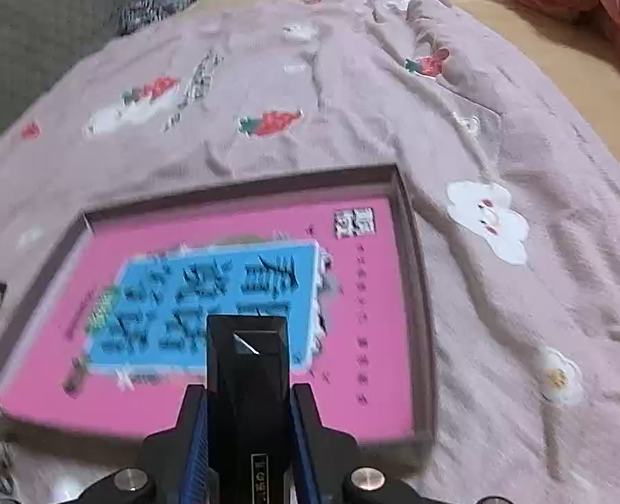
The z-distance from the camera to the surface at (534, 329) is 9 in.
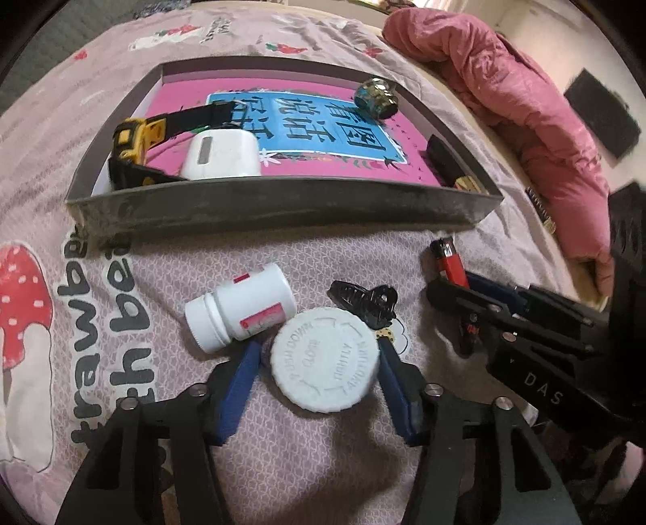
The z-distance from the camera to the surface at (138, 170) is 3 in.
